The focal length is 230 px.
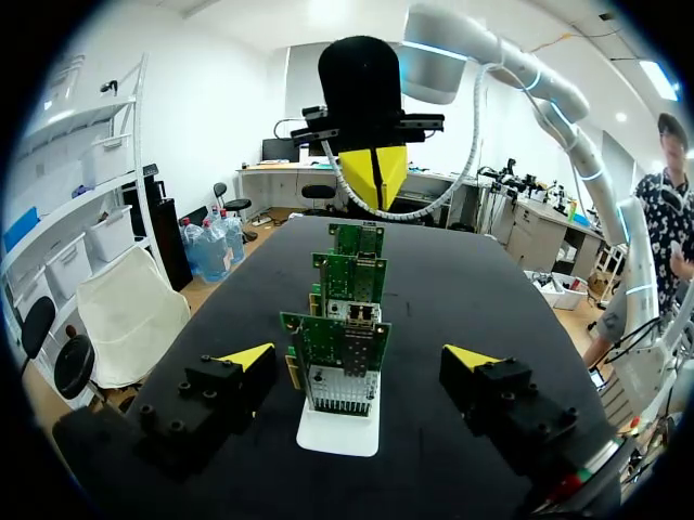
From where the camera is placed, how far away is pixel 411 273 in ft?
1.531

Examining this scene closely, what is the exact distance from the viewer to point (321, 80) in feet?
0.481

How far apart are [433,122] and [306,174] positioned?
3122 mm

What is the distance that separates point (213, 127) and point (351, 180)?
2675 millimetres

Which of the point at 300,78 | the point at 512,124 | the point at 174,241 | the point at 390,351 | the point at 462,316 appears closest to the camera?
the point at 390,351

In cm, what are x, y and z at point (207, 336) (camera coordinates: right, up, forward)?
(-22.1, -10.6, 27.3)

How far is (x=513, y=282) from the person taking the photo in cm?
45.2

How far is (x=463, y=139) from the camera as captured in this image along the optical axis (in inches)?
93.19

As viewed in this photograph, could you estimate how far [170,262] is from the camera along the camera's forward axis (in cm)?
133.2

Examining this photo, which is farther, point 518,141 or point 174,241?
point 518,141

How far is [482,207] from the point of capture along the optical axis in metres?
2.357

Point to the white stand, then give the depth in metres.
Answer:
(338, 429), 0.185 metres

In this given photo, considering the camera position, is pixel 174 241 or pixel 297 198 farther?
pixel 297 198

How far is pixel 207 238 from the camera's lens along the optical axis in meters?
1.465

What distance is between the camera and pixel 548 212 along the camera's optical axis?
1.531m

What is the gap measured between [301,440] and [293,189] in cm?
333.3

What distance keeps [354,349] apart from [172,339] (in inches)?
38.89

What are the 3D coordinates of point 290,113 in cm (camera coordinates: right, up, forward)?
(-94.8, 213.9, 259.5)
